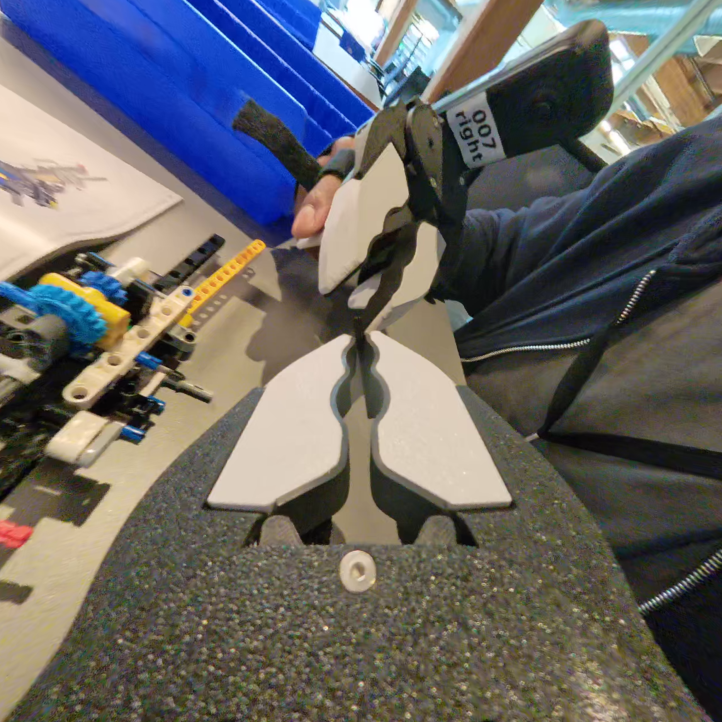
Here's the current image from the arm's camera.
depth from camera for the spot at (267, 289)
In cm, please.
24.4 cm.
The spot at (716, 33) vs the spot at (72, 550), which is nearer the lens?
The spot at (72, 550).
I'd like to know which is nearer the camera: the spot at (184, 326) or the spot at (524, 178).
The spot at (184, 326).
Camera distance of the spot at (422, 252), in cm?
18.1 cm.
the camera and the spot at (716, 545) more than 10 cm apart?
Yes.
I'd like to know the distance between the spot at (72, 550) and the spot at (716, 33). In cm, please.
452.2 cm.
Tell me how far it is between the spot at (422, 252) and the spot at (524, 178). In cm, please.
72.8 cm.
